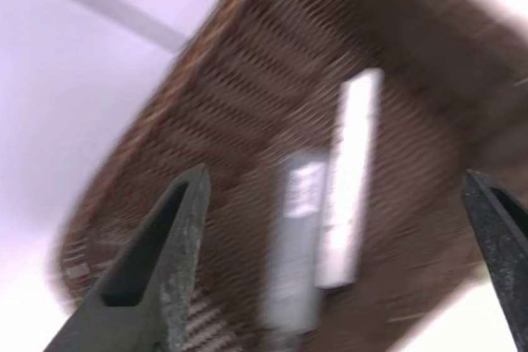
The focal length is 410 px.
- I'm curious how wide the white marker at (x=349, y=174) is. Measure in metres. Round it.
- Probably around 0.03 metres.
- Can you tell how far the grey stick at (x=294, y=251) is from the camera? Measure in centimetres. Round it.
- 29 centimetres from the camera.
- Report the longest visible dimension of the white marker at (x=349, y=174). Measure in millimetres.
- About 155 millimetres, I think.
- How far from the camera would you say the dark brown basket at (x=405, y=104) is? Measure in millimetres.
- 282 millimetres from the camera.
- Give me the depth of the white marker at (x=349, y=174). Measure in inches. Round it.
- Roughly 11 inches.
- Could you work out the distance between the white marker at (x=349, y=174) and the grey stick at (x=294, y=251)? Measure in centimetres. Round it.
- Straight line: 7 centimetres.
